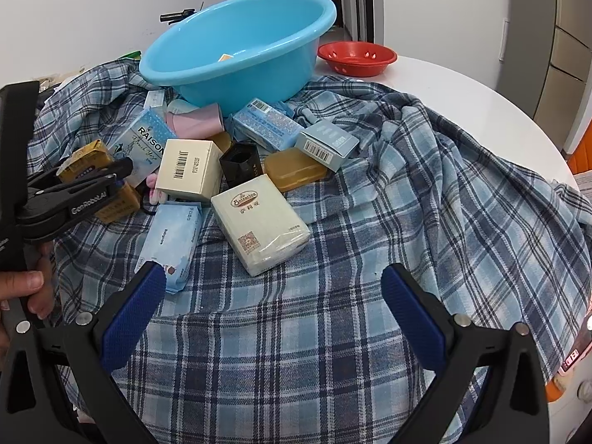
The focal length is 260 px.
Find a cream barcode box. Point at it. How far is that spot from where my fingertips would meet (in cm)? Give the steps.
Where the fingertips would meet: at (273, 260), depth ≈ 12.9 cm
Cream barcode box: at (189, 169), depth ≈ 22.1 cm
Forward = object depth - fingertip depth = 22.1 - 12.9 = 9.2 cm
Right of the fingertips ≈ -7.5 cm
Down from the fingertips ≈ -5.5 cm
Straight-line distance = √(forward² + right² + down²) = √(9.2² + (-7.5)² + (-5.5)²) = 13.1 cm
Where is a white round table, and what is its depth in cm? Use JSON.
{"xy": [481, 106], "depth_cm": 31.9}
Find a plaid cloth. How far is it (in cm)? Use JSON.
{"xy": [314, 327], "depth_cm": 15.8}
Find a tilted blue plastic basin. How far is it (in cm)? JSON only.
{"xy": [255, 86], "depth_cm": 29.4}
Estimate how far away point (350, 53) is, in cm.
47.5
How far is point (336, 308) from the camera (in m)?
0.17
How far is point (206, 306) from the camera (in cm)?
18.1
